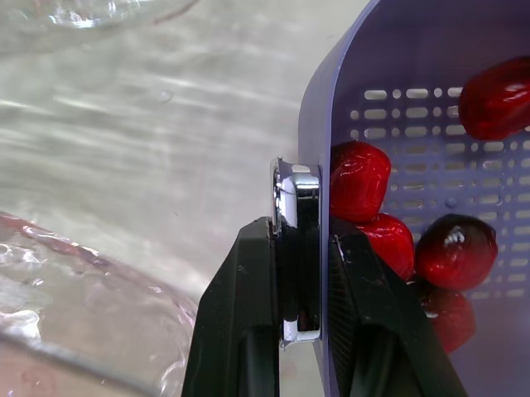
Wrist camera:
Find the distance between the spot at column 215, row 15 and the camera. Reply in plain English.
Approximately 13.3 cm.
How far apart are the spot at column 47, row 26 and the colander seen at column 413, row 124 in real space, point to point? Reply in plain English.
~15.2 cm
How far from the camera would you say the colander seen at column 413, row 124 is? Reply in plain English.
It's 12.9 cm away.
So how far away from us is the spot at column 347, row 136 in this picture? Reply in plain English.
12.8 cm, roughly.
Estimate the real-world distance between the spot at column 215, row 15 and the spot at column 508, row 211. Reply in plain English.
About 15.1 cm apart.
